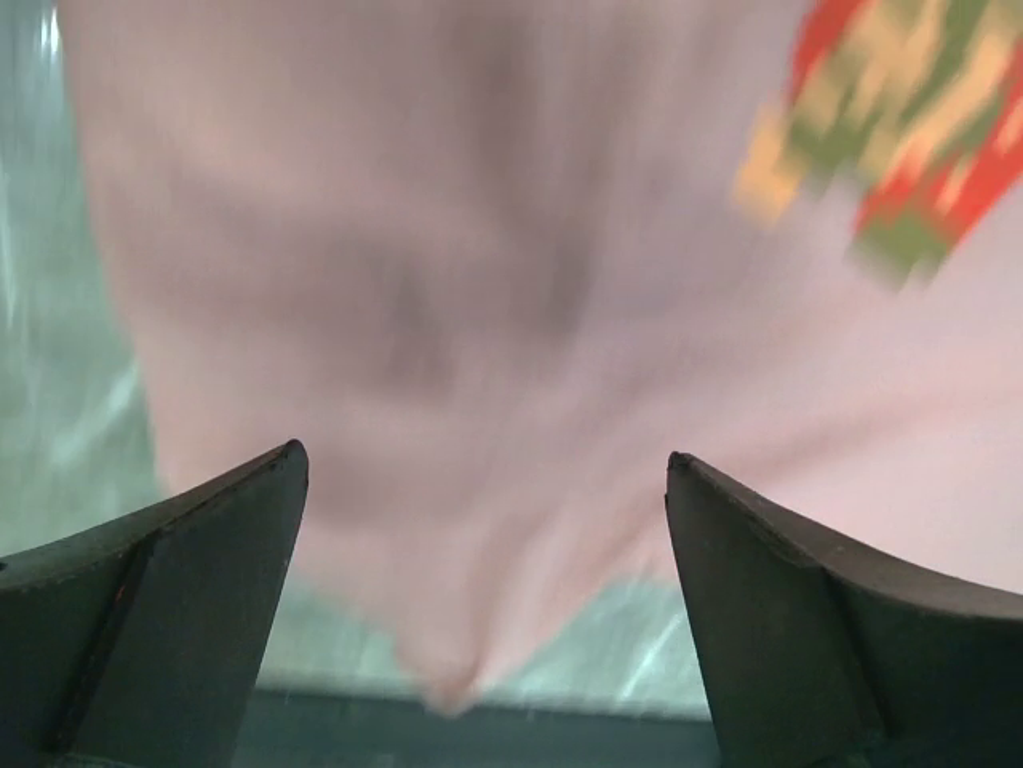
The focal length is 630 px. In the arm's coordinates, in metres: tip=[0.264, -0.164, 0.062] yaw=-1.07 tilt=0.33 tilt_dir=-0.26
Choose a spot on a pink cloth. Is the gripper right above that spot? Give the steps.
Pink cloth: pixel (435, 240)
Where the gripper would land: (451, 344)
Error right in the image ≈ -0.002 m
Error up in the image ≈ 0.033 m
Image right, in the arm's axes = (cos(yaw), sin(yaw)) = (cos(-1.07), sin(-1.07)) = (0.480, -0.877)
Image up, in the arm's axes = (-sin(yaw), cos(yaw)) = (0.877, 0.480)
Move = error right * image right + error up * image up = -0.002 * (0.480, -0.877) + 0.033 * (0.877, 0.480) = (0.028, 0.018) m
Target = tip + move = (0.264, -0.164) + (0.028, 0.018) = (0.292, -0.146) m
Distance to move = sqrt(0.028^2 + 0.018^2) = 0.033 m
Lined up (within 0.02 m)? 0.033 >= 0.02, so no
